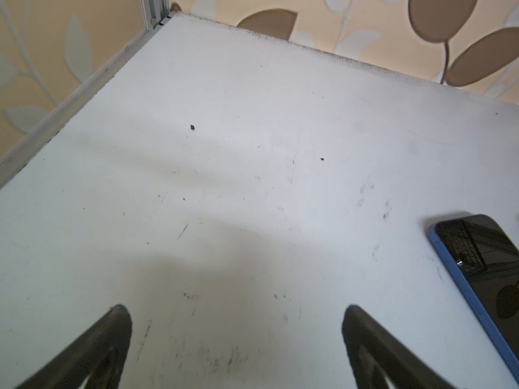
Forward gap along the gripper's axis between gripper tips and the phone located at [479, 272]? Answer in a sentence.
Along where the gripper points, the separation between its tips and the phone located at [479, 272] is 2.6 inches.
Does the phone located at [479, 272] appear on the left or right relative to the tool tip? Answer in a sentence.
To reach the phone located at [479, 272], the hand has to go right.
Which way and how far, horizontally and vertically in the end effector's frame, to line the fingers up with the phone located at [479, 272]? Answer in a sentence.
To center the phone located at [479, 272] on the tool axis, the gripper moves 7.8 inches to the right and 1.7 inches down.
